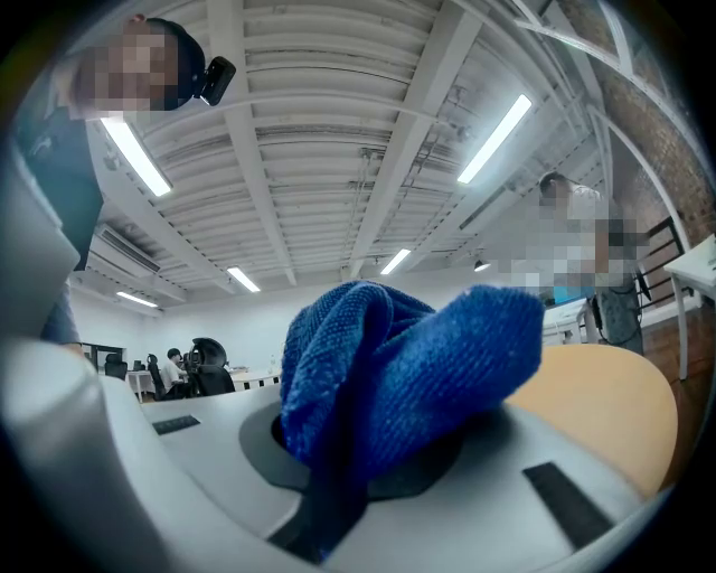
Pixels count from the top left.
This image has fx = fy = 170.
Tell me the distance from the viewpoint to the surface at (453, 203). about 2701 mm
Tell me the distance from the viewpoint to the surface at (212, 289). about 3385 mm
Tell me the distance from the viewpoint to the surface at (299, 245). about 3132 mm
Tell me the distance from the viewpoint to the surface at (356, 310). about 92 mm
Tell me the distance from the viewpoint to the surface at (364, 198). about 2367 mm
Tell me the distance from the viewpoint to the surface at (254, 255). about 3073 mm
